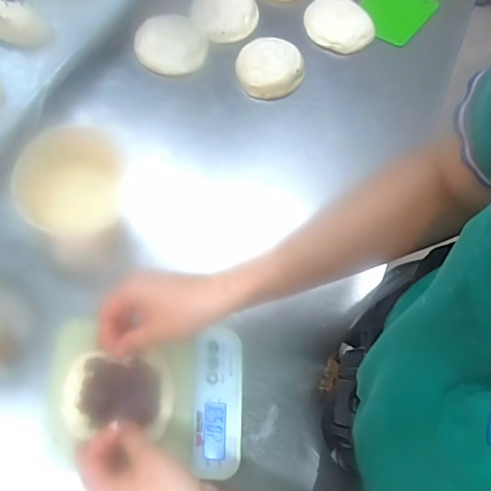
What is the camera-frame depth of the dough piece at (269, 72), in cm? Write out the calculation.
Edges: (235, 69), (304, 69)
Real size across the view ≈ 9.3 cm
Size in pixels = 304 - 235 = 69 px
Focal length ≈ 460 px
Distance from the camera = focal length * real size / size in pixels = 460 * 9.3 / 69 = 62.0 cm
